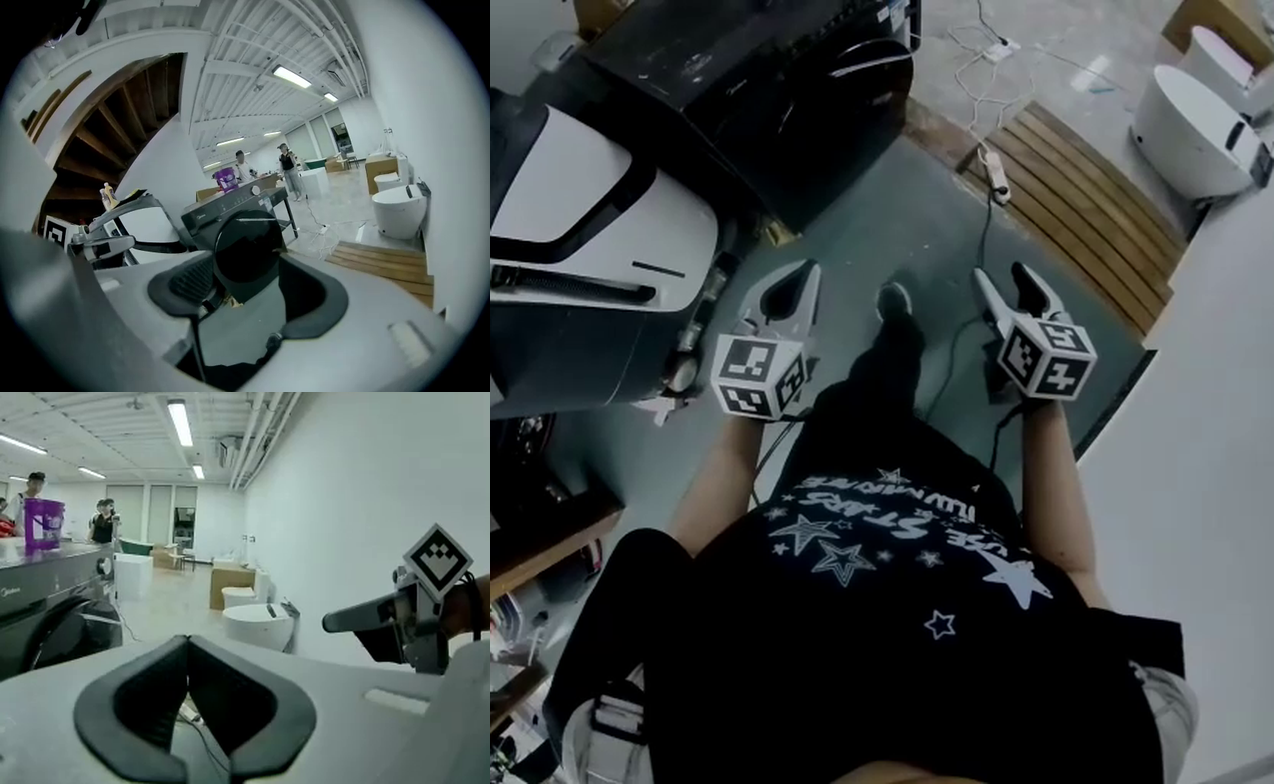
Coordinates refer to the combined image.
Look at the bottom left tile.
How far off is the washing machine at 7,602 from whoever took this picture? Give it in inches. Estimated at 9.0 inches.
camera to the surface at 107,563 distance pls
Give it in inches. Roughly 24.2 inches.
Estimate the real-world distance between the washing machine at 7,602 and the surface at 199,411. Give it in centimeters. I get 260.8 centimeters.
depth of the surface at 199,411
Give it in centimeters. Looks like 174.8 centimeters.
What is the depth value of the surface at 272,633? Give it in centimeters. About 186.0 centimeters.
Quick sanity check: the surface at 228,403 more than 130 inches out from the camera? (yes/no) no
